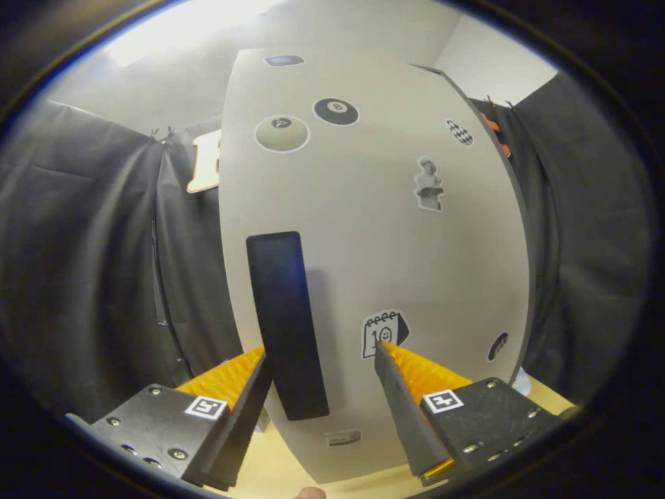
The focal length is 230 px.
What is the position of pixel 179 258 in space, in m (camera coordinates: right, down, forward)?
(-0.544, 0.033, 0.676)

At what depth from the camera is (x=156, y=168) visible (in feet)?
2.406

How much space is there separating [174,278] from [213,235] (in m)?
0.233

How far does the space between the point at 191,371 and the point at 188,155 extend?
3.325ft

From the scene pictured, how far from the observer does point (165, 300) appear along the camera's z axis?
0.642 meters

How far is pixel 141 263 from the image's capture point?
0.617m

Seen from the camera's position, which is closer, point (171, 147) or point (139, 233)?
point (139, 233)

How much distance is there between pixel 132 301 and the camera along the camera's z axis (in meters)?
0.544

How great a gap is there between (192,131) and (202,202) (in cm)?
50.5

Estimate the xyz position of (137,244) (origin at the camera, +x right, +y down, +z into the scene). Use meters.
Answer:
(-0.722, -0.033, 0.614)

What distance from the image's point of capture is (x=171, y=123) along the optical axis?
80.7 cm

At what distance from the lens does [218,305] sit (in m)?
0.656

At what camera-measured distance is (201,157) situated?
2.451 feet

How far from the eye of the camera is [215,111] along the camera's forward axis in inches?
32.56

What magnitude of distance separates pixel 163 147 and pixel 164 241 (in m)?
0.591

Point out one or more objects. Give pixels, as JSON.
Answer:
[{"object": "tall white panel cabinet door", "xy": [429, 263]}, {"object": "pale ball sticker", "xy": [282, 132]}, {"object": "long black upright bar handle", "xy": [285, 326]}, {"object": "light wooden tabletop", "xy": [280, 468]}, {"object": "black eight-ball sticker", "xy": [336, 111]}, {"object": "grey bust sticker", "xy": [429, 184]}]
